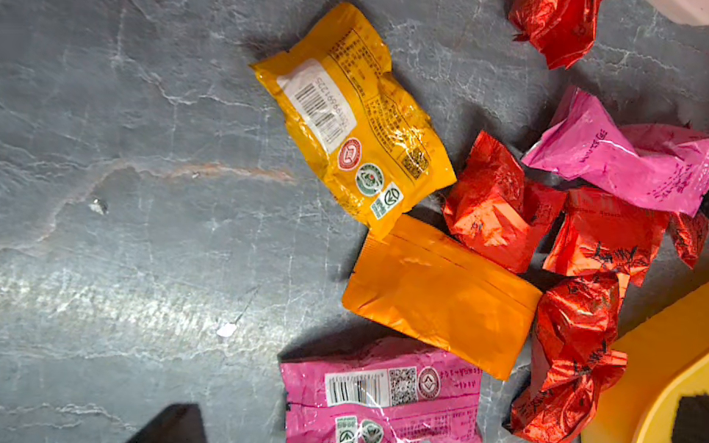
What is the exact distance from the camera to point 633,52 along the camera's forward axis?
12.11 inches

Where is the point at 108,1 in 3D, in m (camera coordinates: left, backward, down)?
(0.098, -0.211, -0.085)

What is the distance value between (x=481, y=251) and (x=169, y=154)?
166mm

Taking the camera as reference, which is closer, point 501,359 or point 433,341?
point 433,341

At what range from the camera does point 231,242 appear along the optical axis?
0.839 feet

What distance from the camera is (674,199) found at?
0.282m

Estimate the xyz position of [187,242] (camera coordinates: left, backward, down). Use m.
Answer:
(0.074, -0.249, 0.007)

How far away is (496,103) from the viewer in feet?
0.927

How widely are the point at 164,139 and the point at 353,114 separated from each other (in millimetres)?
83

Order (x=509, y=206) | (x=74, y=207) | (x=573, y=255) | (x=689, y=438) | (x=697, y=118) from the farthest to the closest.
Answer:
(x=697, y=118) > (x=573, y=255) > (x=509, y=206) > (x=74, y=207) > (x=689, y=438)

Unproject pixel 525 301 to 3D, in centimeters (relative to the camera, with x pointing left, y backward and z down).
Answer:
(-10.7, -30.0, 4.5)

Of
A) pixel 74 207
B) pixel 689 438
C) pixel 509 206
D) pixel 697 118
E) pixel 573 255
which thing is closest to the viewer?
pixel 689 438

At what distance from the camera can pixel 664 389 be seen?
12.01 inches

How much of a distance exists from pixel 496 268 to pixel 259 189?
0.138m

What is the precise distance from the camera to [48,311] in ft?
0.786

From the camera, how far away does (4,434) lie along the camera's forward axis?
0.249m

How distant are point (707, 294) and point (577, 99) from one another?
9.10 inches

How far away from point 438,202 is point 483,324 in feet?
0.229

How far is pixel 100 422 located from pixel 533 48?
0.285 meters

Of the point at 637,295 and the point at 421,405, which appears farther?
the point at 637,295

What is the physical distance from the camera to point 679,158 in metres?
0.270

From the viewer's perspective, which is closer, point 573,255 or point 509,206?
point 509,206

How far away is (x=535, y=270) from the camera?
32.8cm
